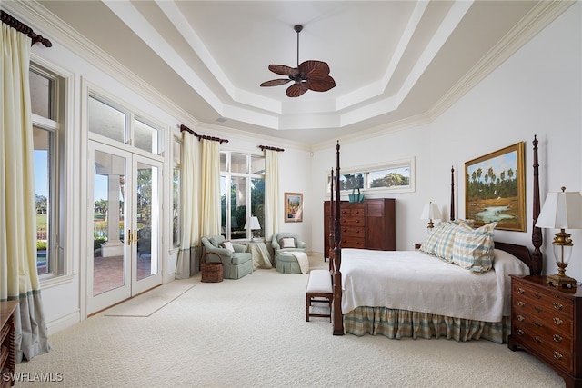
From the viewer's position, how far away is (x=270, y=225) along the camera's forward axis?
779cm

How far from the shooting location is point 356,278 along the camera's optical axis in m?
3.35

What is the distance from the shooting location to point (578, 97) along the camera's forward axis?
2693 millimetres

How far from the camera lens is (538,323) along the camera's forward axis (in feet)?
8.61

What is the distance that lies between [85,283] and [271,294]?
2621 millimetres

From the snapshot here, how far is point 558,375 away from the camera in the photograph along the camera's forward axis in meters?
2.47

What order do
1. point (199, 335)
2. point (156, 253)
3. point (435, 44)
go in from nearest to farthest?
point (199, 335) → point (435, 44) → point (156, 253)

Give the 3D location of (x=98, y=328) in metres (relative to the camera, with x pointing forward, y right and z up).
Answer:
(3.44, -2.28, -1.60)

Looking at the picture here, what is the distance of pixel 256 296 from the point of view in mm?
4758

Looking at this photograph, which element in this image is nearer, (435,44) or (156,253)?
(435,44)

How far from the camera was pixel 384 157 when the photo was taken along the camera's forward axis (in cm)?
714

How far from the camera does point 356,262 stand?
3729 millimetres

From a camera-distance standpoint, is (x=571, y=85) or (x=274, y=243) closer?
(x=571, y=85)

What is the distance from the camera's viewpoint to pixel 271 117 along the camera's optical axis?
7.22m

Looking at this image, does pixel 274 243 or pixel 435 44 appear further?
pixel 274 243

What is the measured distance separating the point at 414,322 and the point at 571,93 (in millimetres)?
2770

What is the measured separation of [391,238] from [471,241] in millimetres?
3370

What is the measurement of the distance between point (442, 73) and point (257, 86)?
3.48m

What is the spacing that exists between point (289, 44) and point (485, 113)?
10.1 feet

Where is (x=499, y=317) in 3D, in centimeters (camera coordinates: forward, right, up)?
(307, 221, -131)

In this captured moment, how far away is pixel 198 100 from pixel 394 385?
523 centimetres

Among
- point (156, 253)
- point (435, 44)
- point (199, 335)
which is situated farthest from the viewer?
point (156, 253)

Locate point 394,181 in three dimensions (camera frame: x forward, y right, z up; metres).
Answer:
(7.02, 2.49, 0.31)
